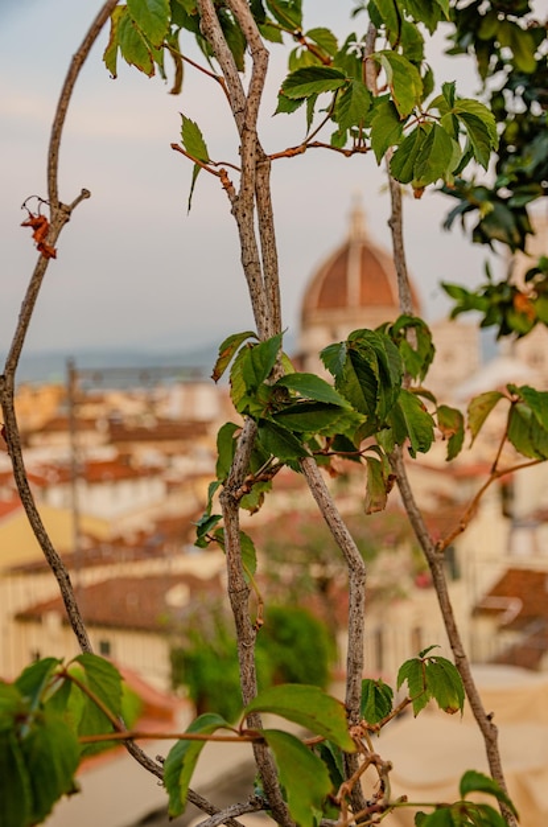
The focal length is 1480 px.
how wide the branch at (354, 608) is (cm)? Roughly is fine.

1 centimetre

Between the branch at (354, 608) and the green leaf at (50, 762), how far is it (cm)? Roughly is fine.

24 centimetres

